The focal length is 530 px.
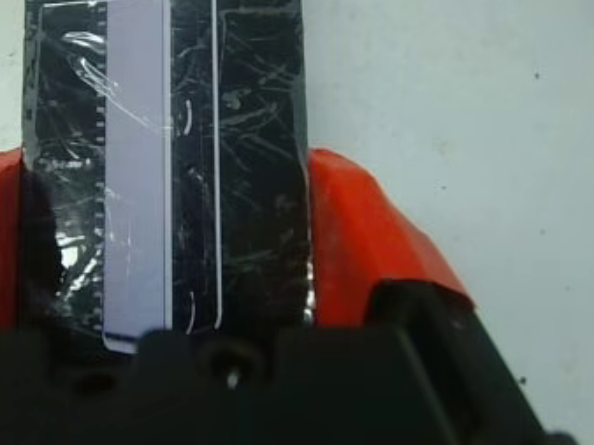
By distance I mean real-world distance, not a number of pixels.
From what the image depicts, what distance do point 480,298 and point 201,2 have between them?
99 mm

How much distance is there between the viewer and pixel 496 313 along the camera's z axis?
0.147 meters

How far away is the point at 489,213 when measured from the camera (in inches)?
6.16

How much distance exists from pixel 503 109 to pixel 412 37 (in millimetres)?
33

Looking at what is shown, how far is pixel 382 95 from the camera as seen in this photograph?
15.7cm

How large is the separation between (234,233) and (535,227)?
8.9 cm

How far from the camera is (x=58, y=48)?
0.356ft

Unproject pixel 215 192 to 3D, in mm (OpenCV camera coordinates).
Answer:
(-17, -6, 111)

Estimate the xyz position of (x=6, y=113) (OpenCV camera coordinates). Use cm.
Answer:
(-7.1, -2.7, 11.9)

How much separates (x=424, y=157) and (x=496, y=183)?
2.1 centimetres

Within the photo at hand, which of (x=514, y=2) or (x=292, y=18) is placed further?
(x=514, y=2)

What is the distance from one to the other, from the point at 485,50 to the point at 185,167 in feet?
0.358

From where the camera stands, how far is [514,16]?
18.4 centimetres

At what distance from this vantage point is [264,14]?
0.119 meters

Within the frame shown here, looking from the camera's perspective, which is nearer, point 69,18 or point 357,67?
point 69,18

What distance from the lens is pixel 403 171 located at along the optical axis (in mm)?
152

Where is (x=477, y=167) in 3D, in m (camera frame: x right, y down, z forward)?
(0.047, -0.015, 0.160)

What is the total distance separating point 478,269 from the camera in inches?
5.89

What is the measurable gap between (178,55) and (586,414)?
0.128 meters

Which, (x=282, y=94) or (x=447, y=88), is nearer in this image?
(x=282, y=94)

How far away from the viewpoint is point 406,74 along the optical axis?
0.533 ft
